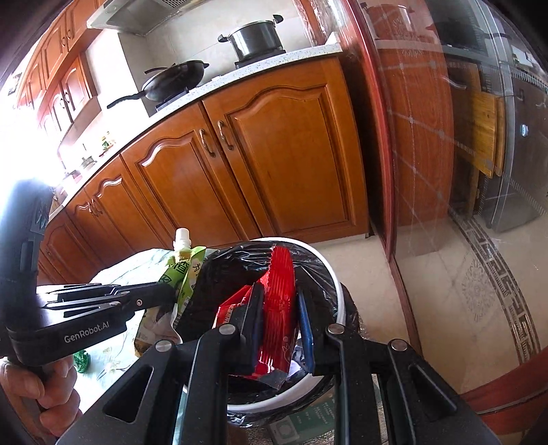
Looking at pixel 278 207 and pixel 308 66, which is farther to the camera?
pixel 278 207

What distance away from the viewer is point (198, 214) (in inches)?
33.66

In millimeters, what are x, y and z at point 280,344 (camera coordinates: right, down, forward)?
(1, 51, 89)

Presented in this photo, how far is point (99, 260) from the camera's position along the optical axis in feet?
3.870

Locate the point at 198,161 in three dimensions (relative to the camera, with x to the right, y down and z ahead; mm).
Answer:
(-290, -269, 696)

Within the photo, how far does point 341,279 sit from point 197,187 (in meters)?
0.670

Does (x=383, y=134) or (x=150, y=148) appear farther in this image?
(x=150, y=148)

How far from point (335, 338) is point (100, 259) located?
1.786m

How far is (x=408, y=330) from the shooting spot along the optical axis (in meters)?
0.526

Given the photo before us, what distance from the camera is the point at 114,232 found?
0.986 metres

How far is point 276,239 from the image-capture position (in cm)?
25.3

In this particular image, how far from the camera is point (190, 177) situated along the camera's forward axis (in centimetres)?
74.1

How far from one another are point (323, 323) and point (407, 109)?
0.431 m

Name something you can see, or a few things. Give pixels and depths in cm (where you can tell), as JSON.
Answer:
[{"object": "glass door", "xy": [462, 137]}, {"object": "green pouch", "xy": [183, 274], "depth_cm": 17.9}, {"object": "red snack bag", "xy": [277, 315], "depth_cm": 9.8}]

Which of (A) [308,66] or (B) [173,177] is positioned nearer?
(A) [308,66]

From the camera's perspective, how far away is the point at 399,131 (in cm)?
38.8

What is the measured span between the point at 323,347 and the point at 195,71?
3.483ft

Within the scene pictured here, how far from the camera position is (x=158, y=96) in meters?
0.689
